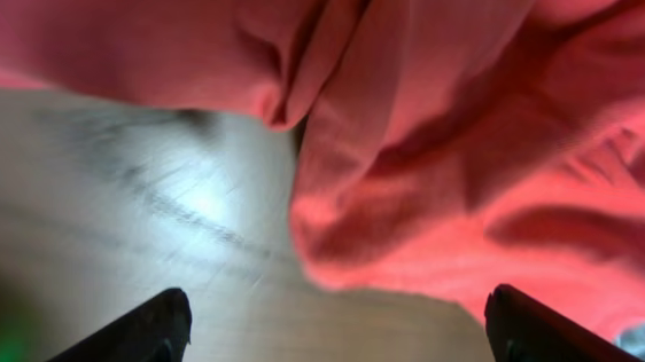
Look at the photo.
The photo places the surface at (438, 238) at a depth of 5.9 in.
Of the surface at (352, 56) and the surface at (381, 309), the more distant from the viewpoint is the surface at (381, 309).
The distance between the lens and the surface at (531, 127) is 5.1 in.
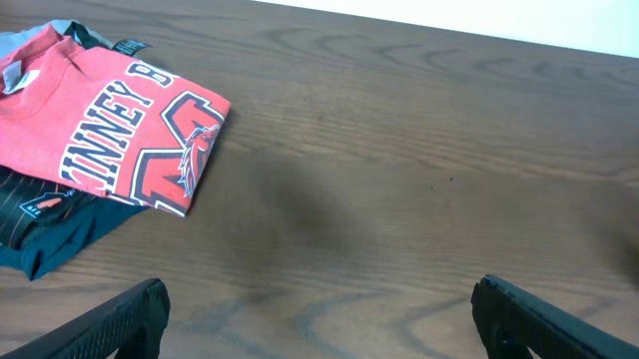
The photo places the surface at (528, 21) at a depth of 25.4 in.
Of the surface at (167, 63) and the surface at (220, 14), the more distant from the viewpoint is the surface at (220, 14).
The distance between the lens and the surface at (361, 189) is 17.2 in.
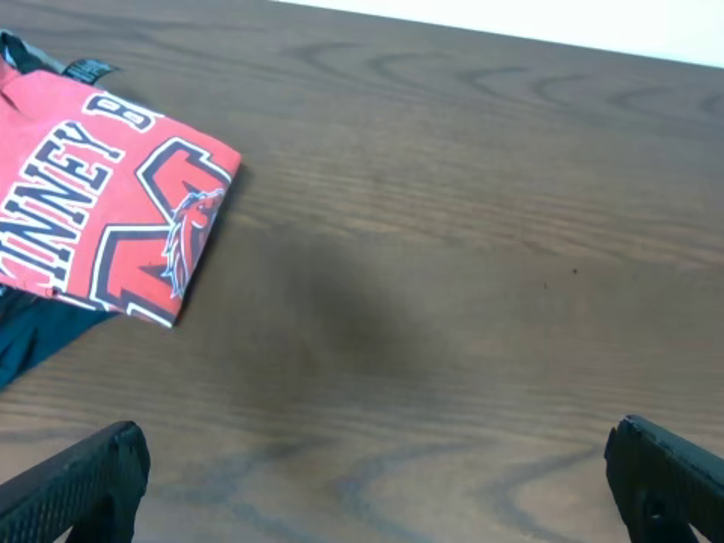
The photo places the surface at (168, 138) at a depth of 15.0 in.
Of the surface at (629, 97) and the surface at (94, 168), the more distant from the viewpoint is the surface at (629, 97).
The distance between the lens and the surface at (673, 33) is 25.1 in.
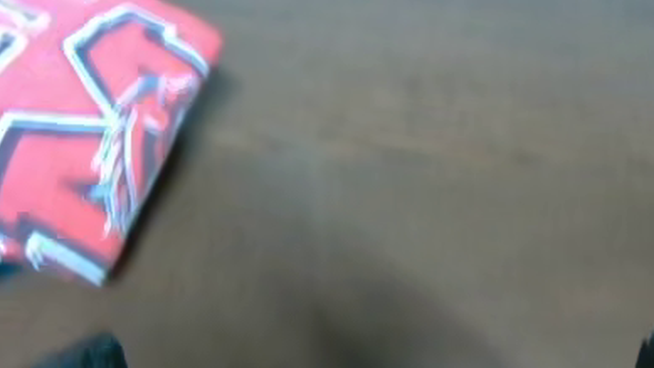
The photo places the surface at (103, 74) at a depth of 11.0 in.
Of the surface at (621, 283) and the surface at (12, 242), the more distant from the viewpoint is the surface at (621, 283).
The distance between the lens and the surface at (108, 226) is 10.6 in.
